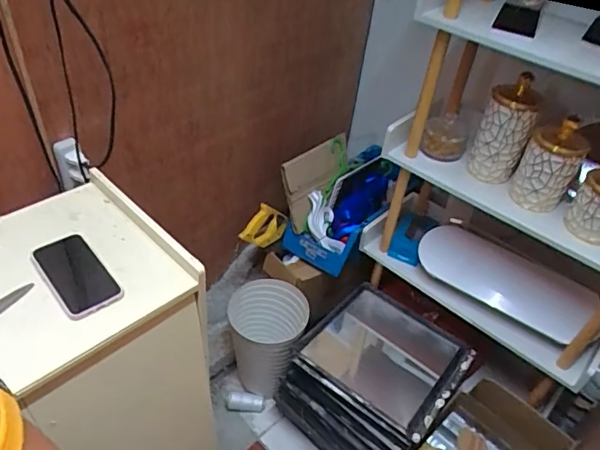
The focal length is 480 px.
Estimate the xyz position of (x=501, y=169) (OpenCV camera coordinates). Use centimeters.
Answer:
(46.1, -12.7, 111.1)

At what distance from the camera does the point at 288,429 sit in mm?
1430

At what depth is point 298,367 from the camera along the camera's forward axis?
1.26m

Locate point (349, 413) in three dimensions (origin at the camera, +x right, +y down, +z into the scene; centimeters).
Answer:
(12.4, 46.7, 119.9)

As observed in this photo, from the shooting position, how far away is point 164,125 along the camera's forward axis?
117.3cm

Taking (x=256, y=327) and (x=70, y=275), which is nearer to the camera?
(x=70, y=275)

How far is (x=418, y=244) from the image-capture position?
4.572 feet

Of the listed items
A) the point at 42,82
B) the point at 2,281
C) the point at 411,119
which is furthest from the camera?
the point at 411,119

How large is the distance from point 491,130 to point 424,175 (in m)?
0.19

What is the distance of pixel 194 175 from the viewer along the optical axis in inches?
51.26

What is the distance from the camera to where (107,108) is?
100.1 cm

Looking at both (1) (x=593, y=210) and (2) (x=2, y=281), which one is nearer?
(2) (x=2, y=281)

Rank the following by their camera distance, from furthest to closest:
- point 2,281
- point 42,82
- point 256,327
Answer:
point 256,327 → point 42,82 → point 2,281

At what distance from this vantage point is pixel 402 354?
1504 millimetres

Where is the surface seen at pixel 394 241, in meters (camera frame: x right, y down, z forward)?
(0.273, 0.048, 1.399)

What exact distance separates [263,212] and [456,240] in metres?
0.55

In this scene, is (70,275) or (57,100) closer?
(70,275)

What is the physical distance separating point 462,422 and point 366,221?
2.031ft

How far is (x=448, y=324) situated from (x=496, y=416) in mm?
274

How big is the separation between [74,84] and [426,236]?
0.94 m

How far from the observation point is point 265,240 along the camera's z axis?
1443mm

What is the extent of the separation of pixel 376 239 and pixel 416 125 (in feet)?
1.25

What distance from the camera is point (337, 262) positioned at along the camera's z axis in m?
1.40
